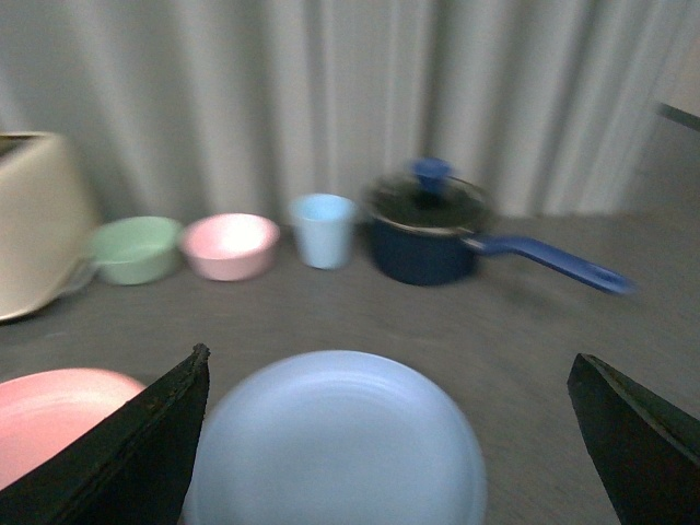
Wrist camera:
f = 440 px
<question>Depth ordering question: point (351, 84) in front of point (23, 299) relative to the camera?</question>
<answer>nope</answer>
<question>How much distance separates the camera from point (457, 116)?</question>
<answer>roughly 61.4 centimeters</answer>
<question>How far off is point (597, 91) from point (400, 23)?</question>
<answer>roughly 28.9 centimeters</answer>
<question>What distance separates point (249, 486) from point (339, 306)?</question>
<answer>roughly 23.9 centimeters</answer>
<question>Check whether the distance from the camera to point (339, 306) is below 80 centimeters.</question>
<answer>yep</answer>
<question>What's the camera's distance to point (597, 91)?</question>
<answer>roughly 58.8 centimeters</answer>
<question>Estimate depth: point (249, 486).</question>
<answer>roughly 34.0 centimeters</answer>
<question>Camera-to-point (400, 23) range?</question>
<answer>roughly 52.2 centimeters</answer>
